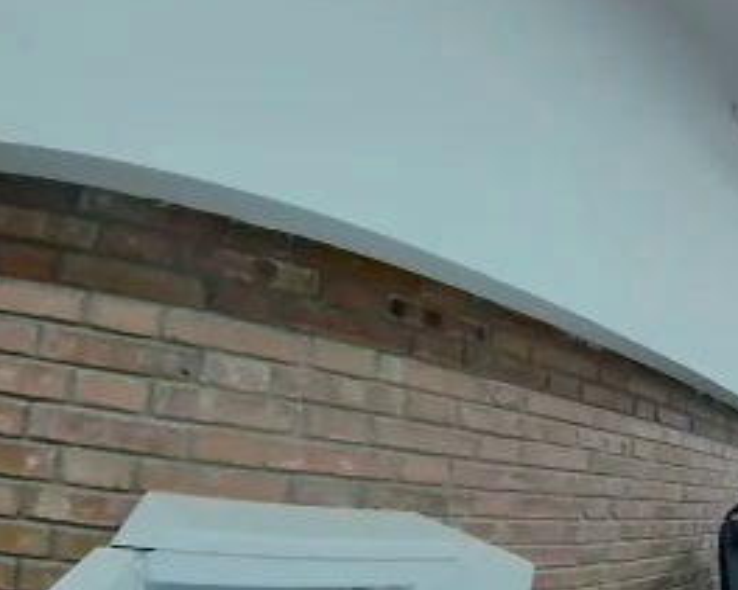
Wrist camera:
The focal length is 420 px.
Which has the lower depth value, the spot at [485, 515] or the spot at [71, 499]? Going with the spot at [71, 499].
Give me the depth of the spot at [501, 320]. Around 34.5 inches.
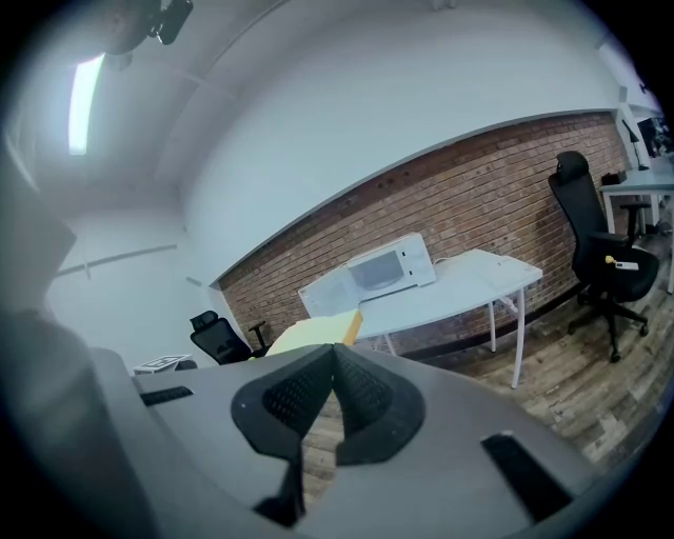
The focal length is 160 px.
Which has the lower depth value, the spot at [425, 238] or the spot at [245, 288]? Going with the spot at [425, 238].
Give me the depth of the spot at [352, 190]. Around 41.2 inches.
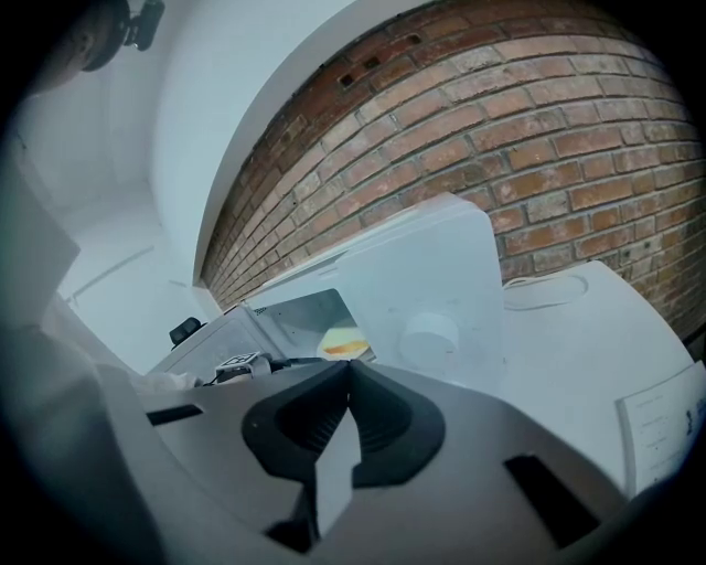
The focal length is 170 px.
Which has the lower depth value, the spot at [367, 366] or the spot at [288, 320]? Going with the spot at [367, 366].
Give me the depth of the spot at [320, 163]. Around 15.8 inches.
